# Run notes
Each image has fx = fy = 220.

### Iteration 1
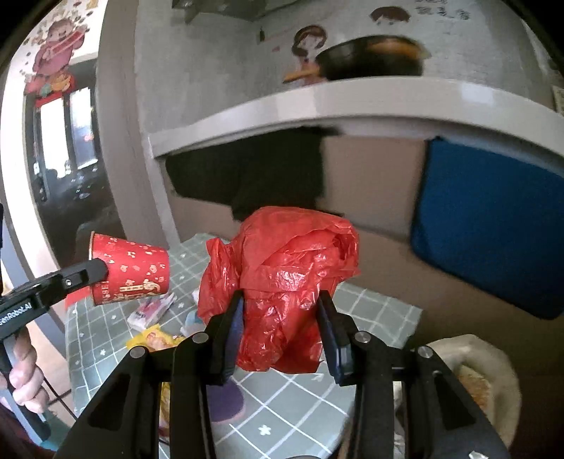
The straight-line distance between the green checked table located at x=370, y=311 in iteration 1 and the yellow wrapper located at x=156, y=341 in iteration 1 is 357 millimeters.
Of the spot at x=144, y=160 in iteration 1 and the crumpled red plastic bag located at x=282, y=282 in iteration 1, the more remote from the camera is the spot at x=144, y=160 in iteration 1.

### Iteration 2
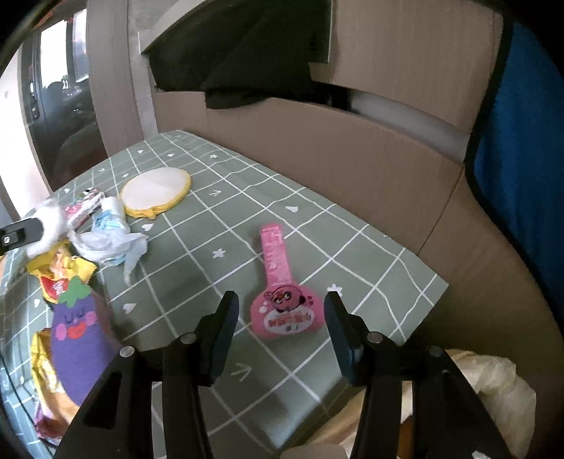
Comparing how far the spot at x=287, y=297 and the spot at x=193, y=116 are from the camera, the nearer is the spot at x=287, y=297.
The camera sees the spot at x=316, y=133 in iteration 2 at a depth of 225 millimeters.
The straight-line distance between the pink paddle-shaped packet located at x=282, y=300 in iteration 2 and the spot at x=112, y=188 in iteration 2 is 344 millimeters.
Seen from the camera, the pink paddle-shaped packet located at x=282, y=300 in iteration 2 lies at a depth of 149 millimeters.
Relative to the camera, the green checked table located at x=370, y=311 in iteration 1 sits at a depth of 325 millimeters.
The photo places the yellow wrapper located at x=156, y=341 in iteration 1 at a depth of 281 millimeters.
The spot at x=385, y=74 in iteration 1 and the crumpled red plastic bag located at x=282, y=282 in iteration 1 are 551 millimeters apart.
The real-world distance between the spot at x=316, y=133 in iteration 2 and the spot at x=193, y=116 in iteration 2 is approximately 359 millimeters.
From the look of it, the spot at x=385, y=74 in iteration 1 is 361 millimeters from the camera.
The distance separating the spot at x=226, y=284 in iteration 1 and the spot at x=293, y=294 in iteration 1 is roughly 47 millimeters.
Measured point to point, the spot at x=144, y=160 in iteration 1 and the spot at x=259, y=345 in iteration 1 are 944 millimeters apart.
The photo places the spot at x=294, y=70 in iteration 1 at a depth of 796 millimeters.
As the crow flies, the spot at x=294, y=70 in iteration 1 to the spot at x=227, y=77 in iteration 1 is 372 millimeters.
